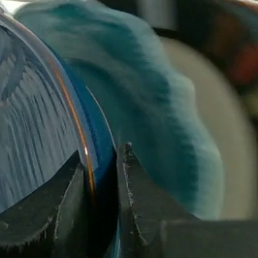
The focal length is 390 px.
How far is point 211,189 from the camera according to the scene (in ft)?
0.513

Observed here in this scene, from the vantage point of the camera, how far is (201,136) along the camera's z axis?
0.158 metres

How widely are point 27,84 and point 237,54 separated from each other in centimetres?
10.6

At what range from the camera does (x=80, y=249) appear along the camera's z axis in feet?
0.339

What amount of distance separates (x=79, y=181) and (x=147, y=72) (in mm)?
79

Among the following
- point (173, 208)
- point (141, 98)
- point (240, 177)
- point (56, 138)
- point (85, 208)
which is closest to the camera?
point (173, 208)

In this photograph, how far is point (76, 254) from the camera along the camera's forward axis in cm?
9.7

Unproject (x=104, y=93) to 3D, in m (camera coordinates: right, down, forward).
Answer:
(-0.012, -0.017, 0.181)

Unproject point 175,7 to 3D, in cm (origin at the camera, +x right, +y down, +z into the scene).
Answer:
(2.6, -6.8, 21.1)

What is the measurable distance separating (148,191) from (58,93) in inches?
2.19

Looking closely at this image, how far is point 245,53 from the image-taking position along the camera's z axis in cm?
19.0

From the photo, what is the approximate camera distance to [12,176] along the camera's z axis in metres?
0.168

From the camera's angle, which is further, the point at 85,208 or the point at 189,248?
the point at 85,208

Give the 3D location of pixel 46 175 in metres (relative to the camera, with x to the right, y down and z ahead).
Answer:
(-0.033, 0.018, 0.151)

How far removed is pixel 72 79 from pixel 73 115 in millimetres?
15

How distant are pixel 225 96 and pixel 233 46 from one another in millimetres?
26

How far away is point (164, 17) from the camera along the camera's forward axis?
21.5cm

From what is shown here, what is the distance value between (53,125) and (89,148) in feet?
0.085

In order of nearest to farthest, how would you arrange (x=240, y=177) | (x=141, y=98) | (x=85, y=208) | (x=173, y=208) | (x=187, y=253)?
1. (x=187, y=253)
2. (x=173, y=208)
3. (x=85, y=208)
4. (x=141, y=98)
5. (x=240, y=177)

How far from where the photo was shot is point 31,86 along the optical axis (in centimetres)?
14.8

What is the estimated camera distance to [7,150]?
0.549 feet

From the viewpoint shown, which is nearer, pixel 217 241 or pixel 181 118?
pixel 217 241

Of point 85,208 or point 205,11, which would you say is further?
point 205,11
